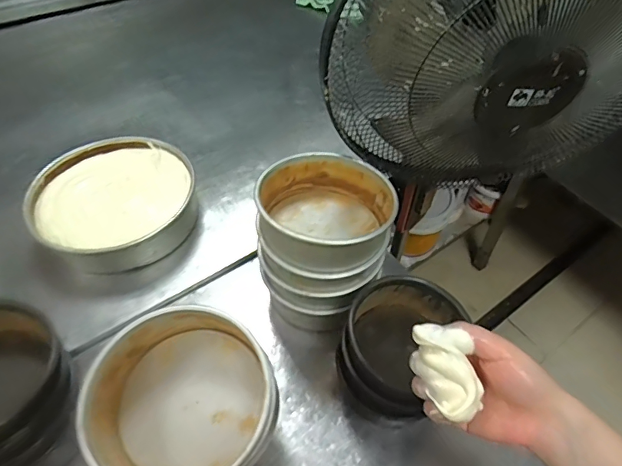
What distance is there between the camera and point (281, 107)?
1.080m

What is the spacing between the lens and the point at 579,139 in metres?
0.694

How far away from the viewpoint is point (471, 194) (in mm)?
1611

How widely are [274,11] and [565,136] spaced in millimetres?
990

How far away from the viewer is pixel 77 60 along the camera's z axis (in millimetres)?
1237

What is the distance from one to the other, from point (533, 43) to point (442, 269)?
1253 mm

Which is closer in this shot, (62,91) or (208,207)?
(208,207)

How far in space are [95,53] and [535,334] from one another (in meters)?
1.677

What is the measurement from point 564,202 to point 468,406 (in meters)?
1.487

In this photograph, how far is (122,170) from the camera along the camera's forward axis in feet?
2.821

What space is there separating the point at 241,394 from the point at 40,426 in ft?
0.704

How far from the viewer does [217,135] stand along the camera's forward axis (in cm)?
100.6

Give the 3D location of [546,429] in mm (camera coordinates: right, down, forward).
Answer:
(182, 152, 344)

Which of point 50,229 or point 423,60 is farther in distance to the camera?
point 50,229

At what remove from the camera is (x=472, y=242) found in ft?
6.287

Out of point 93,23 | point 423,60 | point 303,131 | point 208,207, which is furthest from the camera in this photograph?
point 93,23

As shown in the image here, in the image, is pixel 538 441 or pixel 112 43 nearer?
pixel 538 441

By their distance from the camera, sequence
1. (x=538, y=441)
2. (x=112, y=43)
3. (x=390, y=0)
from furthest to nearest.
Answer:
(x=112, y=43), (x=390, y=0), (x=538, y=441)

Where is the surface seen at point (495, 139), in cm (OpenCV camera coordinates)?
(25.5, -13.0, 62.0)

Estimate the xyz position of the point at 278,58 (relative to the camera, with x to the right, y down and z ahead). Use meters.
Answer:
(-0.081, -0.453, 1.218)

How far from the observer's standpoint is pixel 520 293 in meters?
1.751

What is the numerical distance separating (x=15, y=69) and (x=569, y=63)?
4.412ft

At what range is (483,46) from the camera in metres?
0.565
